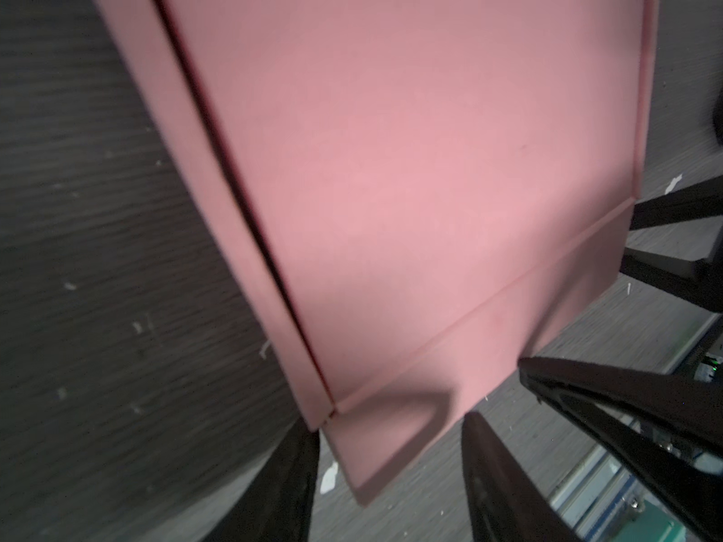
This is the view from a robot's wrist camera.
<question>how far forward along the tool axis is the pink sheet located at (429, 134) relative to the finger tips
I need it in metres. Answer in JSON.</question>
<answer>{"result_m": 0.012}</answer>
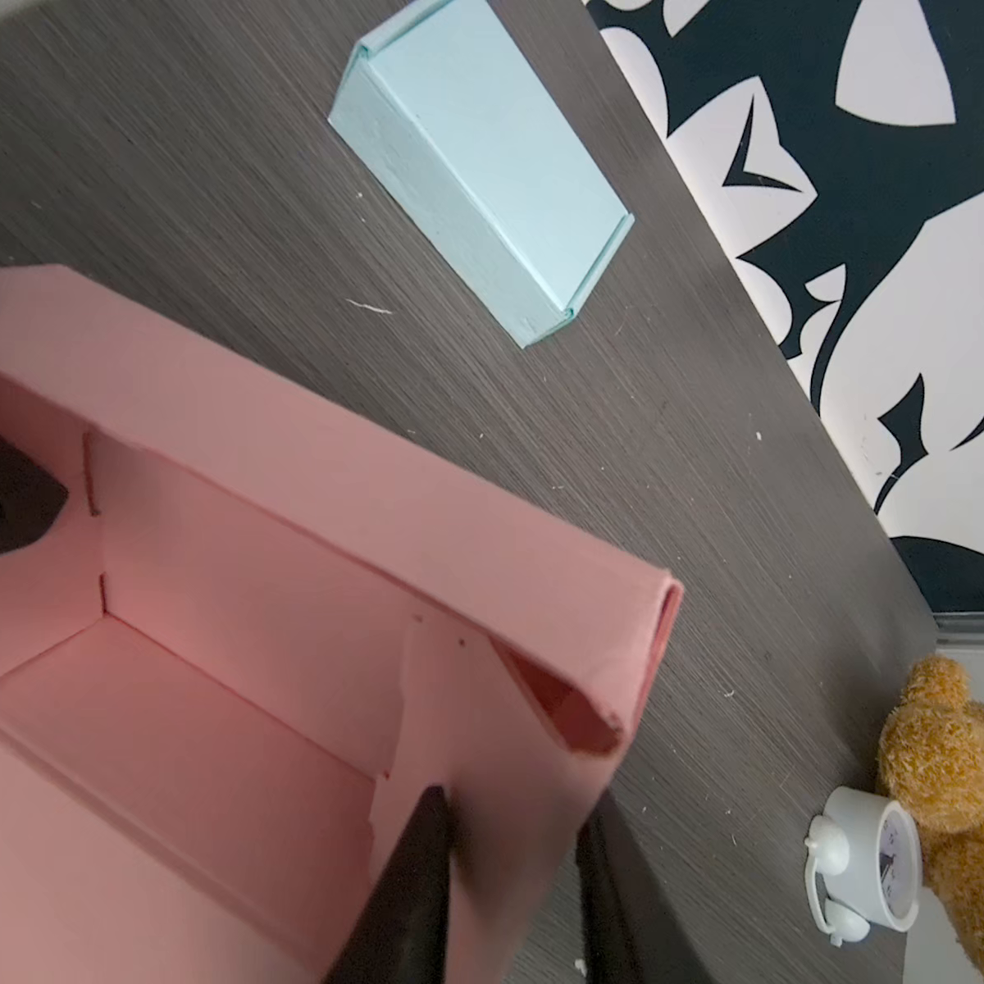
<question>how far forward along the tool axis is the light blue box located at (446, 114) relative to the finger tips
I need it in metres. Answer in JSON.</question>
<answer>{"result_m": 0.262}</answer>
